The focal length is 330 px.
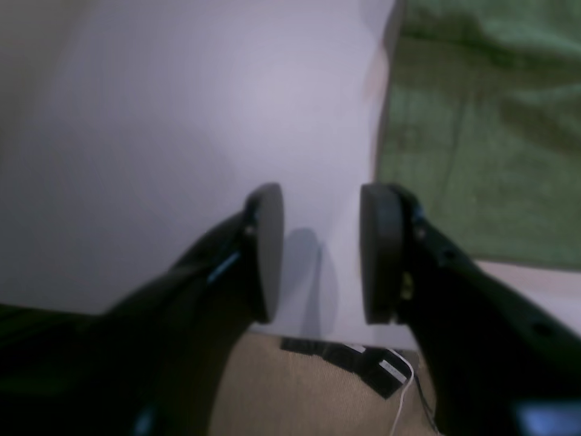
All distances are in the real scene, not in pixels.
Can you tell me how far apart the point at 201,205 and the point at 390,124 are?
0.11 m

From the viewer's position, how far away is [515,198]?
0.500 ft

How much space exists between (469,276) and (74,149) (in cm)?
20.8

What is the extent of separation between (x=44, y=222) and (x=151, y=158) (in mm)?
72

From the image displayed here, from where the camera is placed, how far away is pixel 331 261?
0.17 m

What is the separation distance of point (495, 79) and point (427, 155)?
5.1cm

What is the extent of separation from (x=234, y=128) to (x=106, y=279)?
0.356 ft

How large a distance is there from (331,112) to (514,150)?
94 millimetres

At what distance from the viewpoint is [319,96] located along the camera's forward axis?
0.17 m

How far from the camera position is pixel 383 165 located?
0.540ft

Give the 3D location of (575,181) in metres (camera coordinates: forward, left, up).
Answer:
(0.147, -0.142, 0.018)

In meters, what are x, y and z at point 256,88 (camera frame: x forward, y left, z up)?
(0.176, 0.017, 0.068)

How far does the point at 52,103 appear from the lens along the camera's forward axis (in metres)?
0.20

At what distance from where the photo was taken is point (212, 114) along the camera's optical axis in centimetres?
18.1

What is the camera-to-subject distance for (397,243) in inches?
3.27

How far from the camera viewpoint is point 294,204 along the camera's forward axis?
174mm

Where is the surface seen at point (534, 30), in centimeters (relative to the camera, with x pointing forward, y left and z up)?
(15.0, -12.1, 9.3)

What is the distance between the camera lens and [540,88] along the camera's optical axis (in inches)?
5.91
